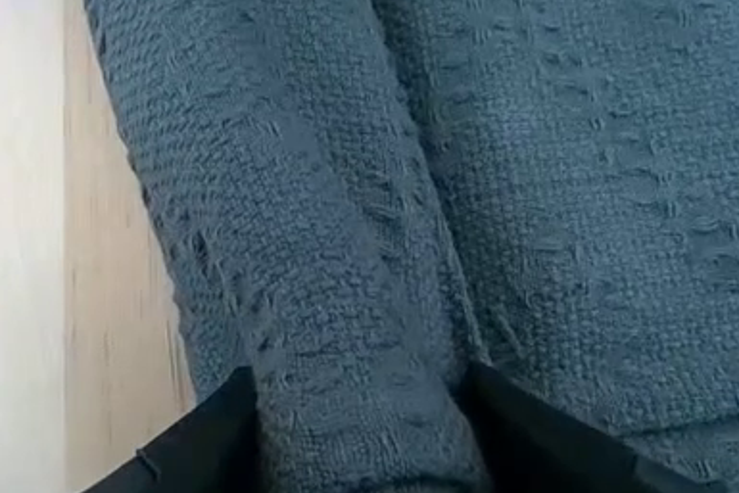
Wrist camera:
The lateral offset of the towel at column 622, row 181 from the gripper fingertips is 50 mm to the right.
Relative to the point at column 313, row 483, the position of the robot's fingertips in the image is higher.
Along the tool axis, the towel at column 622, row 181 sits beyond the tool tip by 28 mm.
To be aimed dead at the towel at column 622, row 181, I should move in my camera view up.
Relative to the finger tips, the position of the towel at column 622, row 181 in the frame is higher.
